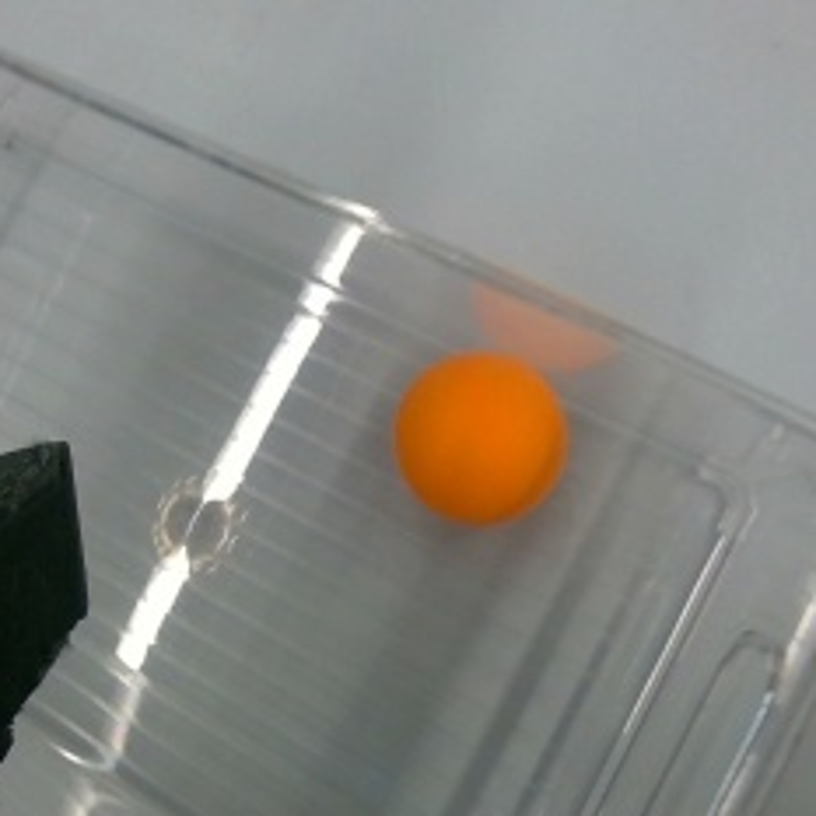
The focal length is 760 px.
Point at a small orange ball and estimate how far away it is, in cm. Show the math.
Pixel: (481, 418)
Opposite edges: (397, 439), (565, 439)
Apparent size = 565 - 397 = 168 px
True size ~ 3.8 cm
Depth = focal length * true size / apparent size = 760 * 3.8 / 168 = 17.2 cm
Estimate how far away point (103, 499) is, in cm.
22.8
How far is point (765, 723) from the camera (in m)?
0.191
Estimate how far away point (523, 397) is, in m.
0.169
